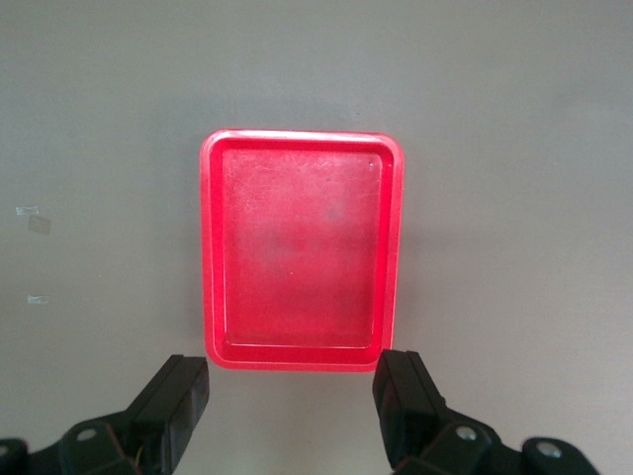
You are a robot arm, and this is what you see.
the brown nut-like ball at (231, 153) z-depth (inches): no brown nut-like ball in this image
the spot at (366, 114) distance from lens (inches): 20.1
